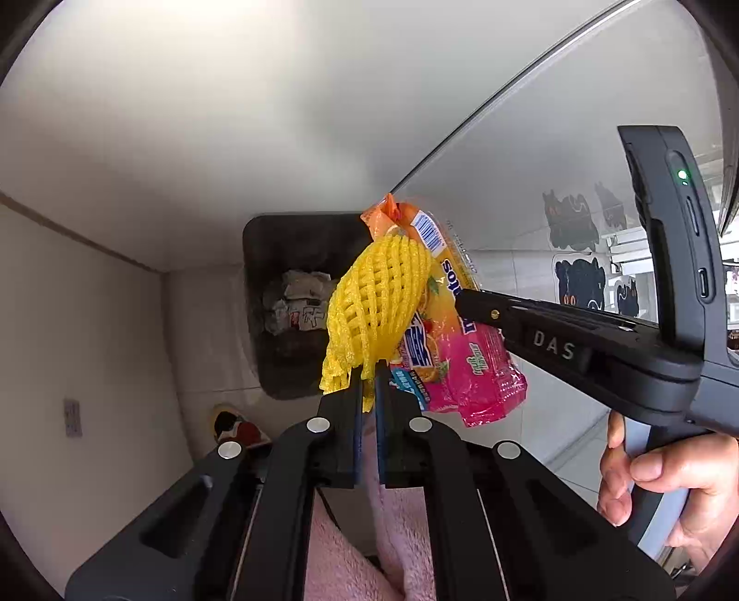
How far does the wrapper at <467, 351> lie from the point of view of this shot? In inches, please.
5.9
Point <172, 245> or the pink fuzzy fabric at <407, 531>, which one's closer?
pink fuzzy fabric at <407, 531>
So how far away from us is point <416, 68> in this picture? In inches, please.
4.2
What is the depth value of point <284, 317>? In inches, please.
17.6
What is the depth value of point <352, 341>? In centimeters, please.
11.6
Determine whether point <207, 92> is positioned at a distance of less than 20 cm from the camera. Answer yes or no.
yes
